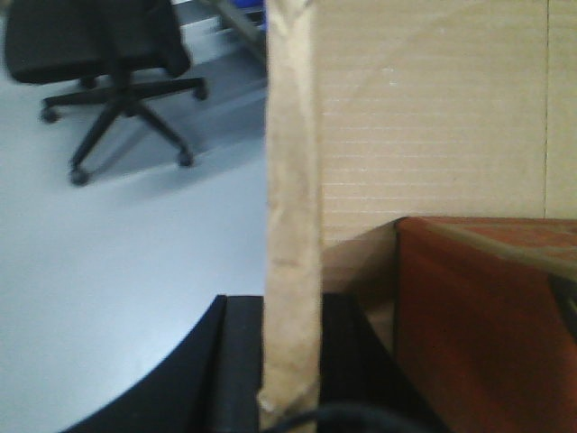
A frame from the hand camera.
1. How far back from the lens is the brown corrugated cardboard box at pixel <433, 118>? Give it in centimetres. Number only.
24.8
2. Please tell me whether pixel <54, 23> or pixel <468, 130> is farther from the camera.
pixel <54, 23>
3. What's the as-the-crow-flies distance from pixel <518, 65> to the brown corrugated cardboard box at pixel <433, 118>? Give it in centimetres. Number only.
5.7
4. which one is more distant pixel <518, 65> or pixel <39, 210>
pixel <39, 210>
5. How much more distant from the viewpoint is pixel <134, 138> than pixel <371, 296>? Give it in centimetres. Number only.
82.4
6. What depth would a depth sensor at the camera report for pixel <146, 213>? Give it in centimetres. Number only.
105.8
